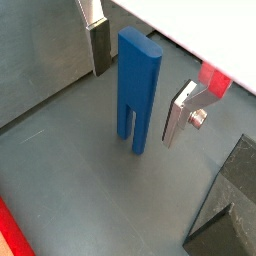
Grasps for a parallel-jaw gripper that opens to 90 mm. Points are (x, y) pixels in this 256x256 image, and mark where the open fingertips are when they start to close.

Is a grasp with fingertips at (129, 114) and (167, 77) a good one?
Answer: Yes

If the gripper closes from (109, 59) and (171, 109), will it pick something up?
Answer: Yes

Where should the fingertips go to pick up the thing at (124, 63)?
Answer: [[106, 93], [160, 70]]

